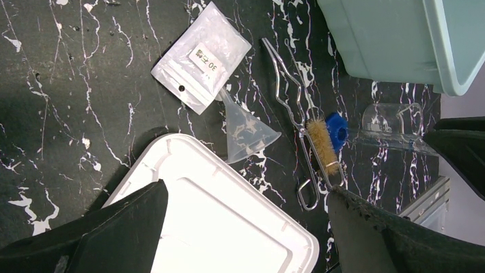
Q: Pulling the teal plastic bin located at x=417, y=32 toward the side edge of the photo it's farthest from: right or left?
A: Left
Q: Where should a robot be, right or left of the teal plastic bin located at x=417, y=32, to push it away from the side edge of the picture it's nearest?
A: Right
